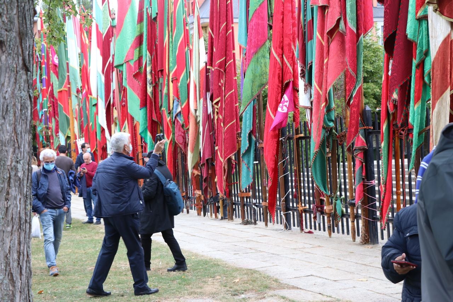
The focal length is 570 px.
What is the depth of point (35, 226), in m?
8.125
